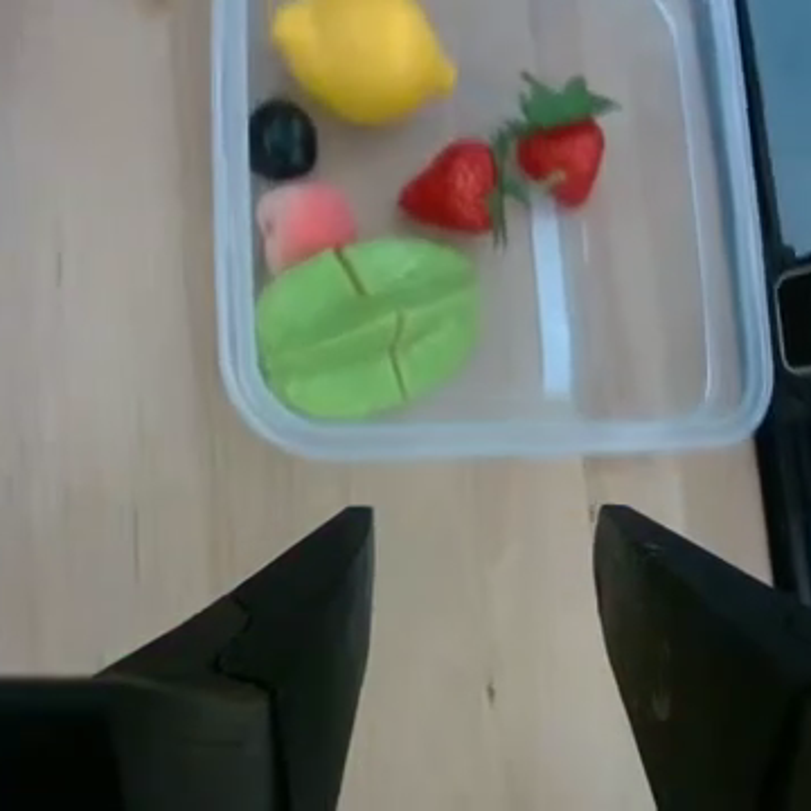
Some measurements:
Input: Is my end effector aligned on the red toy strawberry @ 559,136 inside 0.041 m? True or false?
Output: false
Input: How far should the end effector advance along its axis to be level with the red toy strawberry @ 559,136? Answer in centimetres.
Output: 19.6 cm
